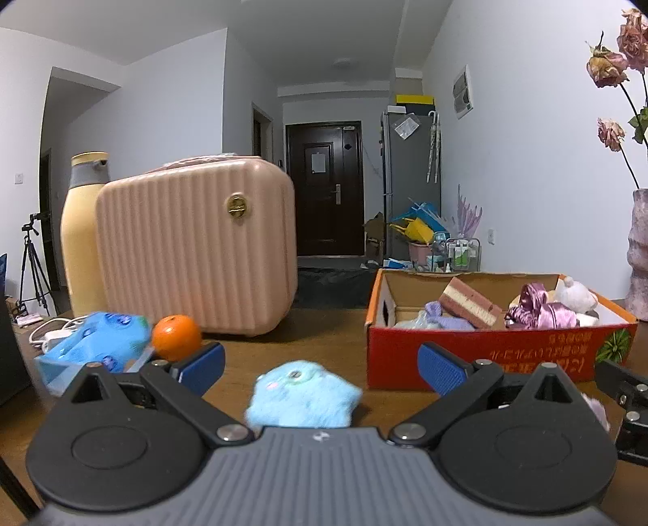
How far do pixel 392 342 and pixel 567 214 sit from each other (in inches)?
42.25

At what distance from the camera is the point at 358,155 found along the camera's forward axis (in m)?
4.42

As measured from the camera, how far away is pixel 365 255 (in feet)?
15.41

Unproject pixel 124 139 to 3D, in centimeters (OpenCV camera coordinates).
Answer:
(-208.0, -137.5, 245.9)

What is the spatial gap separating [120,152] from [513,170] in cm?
341.7

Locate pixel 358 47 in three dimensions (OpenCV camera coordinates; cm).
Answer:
(40.9, -255.9, 277.3)

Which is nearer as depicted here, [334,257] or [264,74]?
[264,74]

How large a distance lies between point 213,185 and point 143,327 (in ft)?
0.63

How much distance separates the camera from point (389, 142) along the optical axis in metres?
2.69

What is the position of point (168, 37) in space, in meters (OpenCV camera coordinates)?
(-1.526, -2.307, 2.030)

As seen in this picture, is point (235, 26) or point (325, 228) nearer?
point (235, 26)

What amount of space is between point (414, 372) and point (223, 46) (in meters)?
3.09

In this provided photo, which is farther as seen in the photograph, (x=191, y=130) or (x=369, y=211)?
(x=369, y=211)

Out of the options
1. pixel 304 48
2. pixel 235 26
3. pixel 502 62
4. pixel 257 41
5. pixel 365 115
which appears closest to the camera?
pixel 502 62

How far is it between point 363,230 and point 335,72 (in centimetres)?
243.0

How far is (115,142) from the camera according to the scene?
2475 mm

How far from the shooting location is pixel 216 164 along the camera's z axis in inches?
13.26

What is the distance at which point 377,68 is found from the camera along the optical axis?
3.33m

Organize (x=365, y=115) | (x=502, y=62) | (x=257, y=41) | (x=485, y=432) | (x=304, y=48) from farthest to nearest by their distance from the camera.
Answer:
(x=365, y=115) → (x=304, y=48) → (x=257, y=41) → (x=502, y=62) → (x=485, y=432)

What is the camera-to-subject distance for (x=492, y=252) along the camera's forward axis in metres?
1.60

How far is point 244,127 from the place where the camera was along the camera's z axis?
2.92 meters

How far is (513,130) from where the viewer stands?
1.18 m

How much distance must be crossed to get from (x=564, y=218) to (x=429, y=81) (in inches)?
102.22
